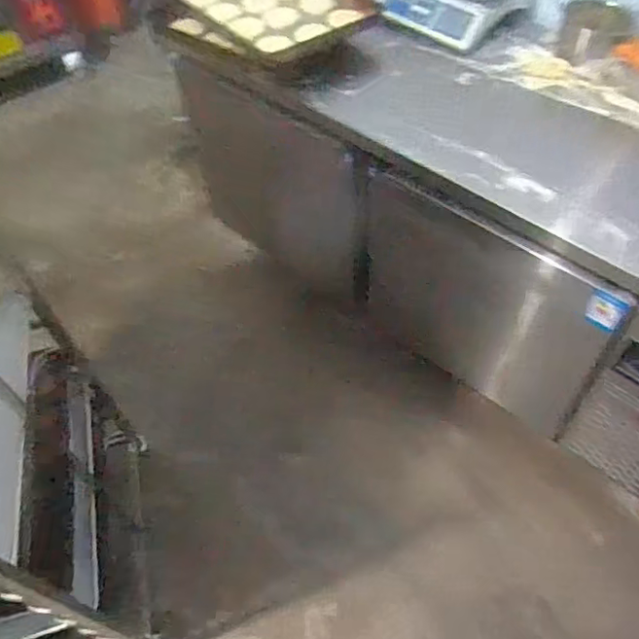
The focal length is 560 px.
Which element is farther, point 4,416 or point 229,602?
point 229,602

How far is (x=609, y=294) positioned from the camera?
1.114 meters

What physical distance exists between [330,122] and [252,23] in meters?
0.387

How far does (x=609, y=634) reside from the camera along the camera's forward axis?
53.51 inches

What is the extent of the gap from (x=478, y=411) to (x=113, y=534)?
1108mm

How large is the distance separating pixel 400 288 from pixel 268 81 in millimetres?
697

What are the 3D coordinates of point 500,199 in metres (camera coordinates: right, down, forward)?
(0.408, -0.265, 1.235)

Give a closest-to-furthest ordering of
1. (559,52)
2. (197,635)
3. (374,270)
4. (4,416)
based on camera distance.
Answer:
(4,416)
(197,635)
(559,52)
(374,270)

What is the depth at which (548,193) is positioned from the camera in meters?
1.162

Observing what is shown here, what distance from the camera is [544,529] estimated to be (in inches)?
61.77

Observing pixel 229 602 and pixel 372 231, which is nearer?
pixel 229 602

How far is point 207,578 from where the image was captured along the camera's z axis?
1542 millimetres

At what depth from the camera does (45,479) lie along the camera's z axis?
1.125 meters

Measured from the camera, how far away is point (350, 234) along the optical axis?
1.768 metres

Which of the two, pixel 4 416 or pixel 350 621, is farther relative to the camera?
pixel 350 621

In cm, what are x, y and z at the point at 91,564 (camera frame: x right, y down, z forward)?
(-45.2, 49.6, 113.7)

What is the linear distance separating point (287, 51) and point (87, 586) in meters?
1.338

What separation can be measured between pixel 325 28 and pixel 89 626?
1.515m

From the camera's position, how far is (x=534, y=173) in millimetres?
1642

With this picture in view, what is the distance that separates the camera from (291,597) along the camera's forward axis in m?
1.442

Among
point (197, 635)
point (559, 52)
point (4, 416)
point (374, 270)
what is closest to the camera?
point (4, 416)

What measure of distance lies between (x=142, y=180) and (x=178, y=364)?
2.979ft

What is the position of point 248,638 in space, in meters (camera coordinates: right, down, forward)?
(-0.176, 0.799, 1.343)
